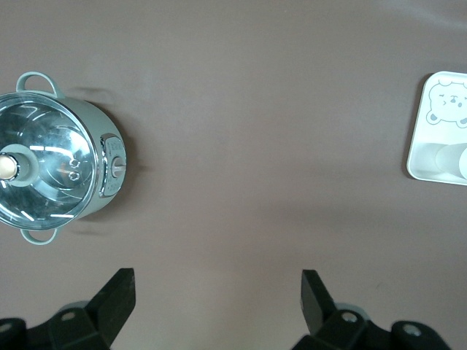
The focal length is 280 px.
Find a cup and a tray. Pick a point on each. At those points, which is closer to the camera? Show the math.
Cup: at (454, 159), depth: about 53.1 cm
Tray: at (417, 146), depth: about 58.9 cm
Depths: 53.1 < 58.9
Closer: cup
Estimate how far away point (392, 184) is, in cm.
60.8
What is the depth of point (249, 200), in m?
0.625
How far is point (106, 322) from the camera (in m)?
0.120
